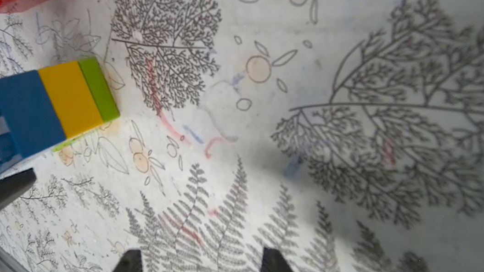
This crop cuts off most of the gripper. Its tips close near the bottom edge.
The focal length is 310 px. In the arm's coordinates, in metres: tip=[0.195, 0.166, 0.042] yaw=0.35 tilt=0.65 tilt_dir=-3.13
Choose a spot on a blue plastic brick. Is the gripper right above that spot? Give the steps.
Blue plastic brick: at (10, 125)
Where the gripper would land: (252, 210)
Error right in the picture ≈ -0.081 m
Error up in the picture ≈ 0.029 m
Picture right, in the arm's axes = (cos(yaw), sin(yaw)) = (cos(0.35), sin(0.35)) = (0.939, 0.343)
Picture up, in the arm's axes = (-sin(yaw), cos(yaw)) = (-0.343, 0.939)
Move = error right × picture right + error up × picture up = -0.081 × (0.939, 0.343) + 0.029 × (-0.343, 0.939) = (-0.086, -0.001) m
Goal = tip + move = (0.195, 0.166) + (-0.086, -0.001) = (0.109, 0.165) m
Length of the move = √((-0.086)² + (-0.001)²) = 0.086 m
Lined up (within 0.02 m)? 0.086 ≥ 0.02, so no
